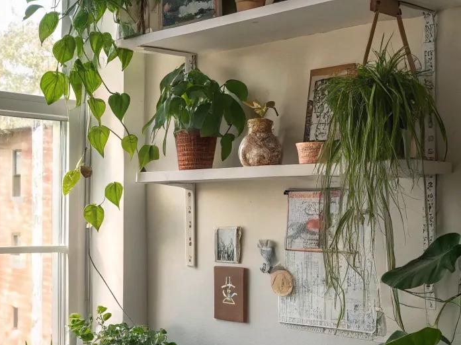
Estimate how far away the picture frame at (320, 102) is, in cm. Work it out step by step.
Edges: (332, 66), (323, 141)
True size ≈ 18.3 cm
Size in the image = √((332 - 323)² + (141 - 66)²) = 76 px
Focal length ≈ 790 px
Depth = focal length × true size / size in the image = 790 × 18.3 / 76 = 190.2 cm
